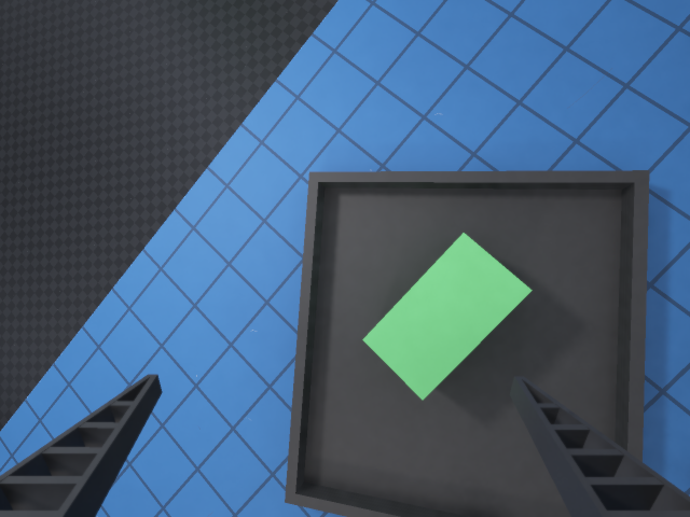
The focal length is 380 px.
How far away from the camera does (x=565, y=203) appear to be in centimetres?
19.3

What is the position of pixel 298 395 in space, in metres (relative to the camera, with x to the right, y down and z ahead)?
(-0.026, 0.075, 0.207)

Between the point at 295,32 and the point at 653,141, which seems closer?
the point at 653,141

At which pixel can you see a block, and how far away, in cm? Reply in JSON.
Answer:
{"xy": [445, 315], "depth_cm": 16.9}

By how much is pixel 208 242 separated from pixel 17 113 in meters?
1.65

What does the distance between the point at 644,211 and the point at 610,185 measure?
0.02 metres

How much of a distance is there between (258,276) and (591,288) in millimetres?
182

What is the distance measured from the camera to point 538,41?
205mm

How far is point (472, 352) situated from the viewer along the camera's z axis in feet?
0.65

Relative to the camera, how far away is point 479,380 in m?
0.20

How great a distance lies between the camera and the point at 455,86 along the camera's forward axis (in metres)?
0.21

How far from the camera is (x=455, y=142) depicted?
0.695 feet

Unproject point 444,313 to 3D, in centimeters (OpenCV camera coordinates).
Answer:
(4.4, 2.5, 17.0)

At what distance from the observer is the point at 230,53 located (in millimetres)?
1174

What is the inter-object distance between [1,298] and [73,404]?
147.2cm

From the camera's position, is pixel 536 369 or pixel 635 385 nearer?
pixel 635 385

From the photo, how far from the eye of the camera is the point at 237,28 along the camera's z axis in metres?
1.17

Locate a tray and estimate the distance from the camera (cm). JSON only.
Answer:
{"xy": [471, 414], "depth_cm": 19.7}

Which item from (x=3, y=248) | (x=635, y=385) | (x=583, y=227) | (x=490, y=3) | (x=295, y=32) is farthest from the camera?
(x=3, y=248)
